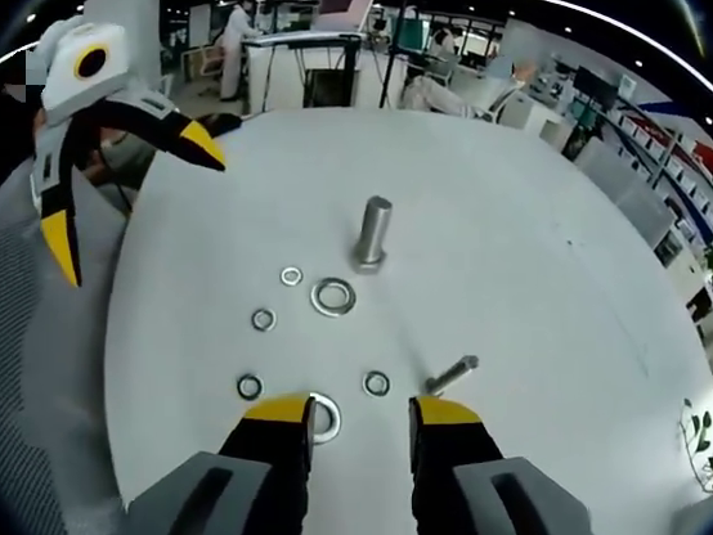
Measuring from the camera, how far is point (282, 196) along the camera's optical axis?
28.9cm

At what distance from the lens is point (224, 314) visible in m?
0.19

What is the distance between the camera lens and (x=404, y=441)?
14.8 cm

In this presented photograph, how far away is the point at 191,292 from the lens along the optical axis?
0.20m

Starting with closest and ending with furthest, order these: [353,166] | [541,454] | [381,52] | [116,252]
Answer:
[541,454], [116,252], [353,166], [381,52]

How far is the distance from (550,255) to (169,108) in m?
0.45

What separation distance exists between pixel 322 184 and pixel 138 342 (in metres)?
0.26

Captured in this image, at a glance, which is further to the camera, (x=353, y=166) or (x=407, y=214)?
(x=353, y=166)

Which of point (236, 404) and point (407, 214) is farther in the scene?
point (407, 214)

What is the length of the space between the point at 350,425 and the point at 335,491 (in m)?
0.05

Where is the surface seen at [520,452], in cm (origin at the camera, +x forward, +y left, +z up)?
(14.4, -12.6, -13.8)

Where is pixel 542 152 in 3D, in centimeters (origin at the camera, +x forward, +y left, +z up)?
(63.2, -56.2, 35.4)

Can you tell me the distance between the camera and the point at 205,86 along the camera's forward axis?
2.94 m

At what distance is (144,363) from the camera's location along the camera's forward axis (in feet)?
0.49

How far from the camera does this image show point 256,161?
33.5 centimetres

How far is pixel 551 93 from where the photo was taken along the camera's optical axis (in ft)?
7.32

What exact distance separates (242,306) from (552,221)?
45.7 centimetres
